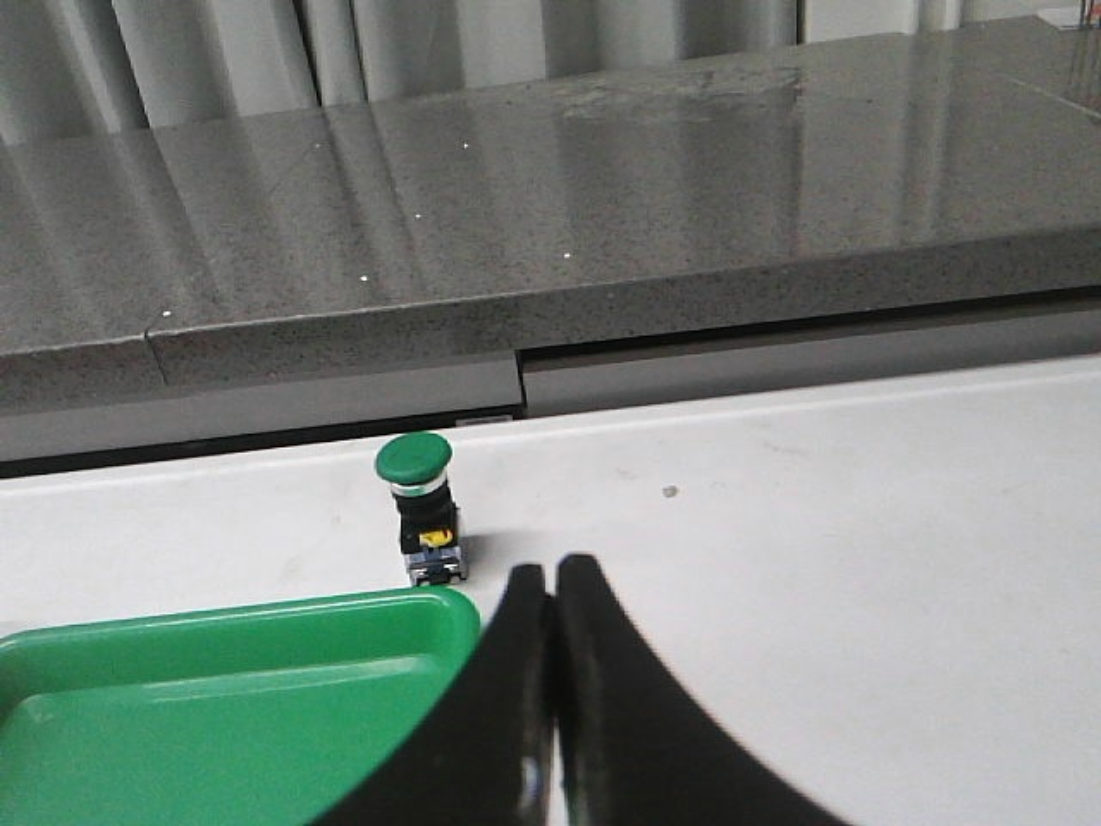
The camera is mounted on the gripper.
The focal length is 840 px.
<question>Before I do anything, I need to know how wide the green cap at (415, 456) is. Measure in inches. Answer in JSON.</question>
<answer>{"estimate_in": 1.4}</answer>
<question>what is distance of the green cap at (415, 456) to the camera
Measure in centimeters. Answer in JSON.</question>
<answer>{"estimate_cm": 41.9}</answer>
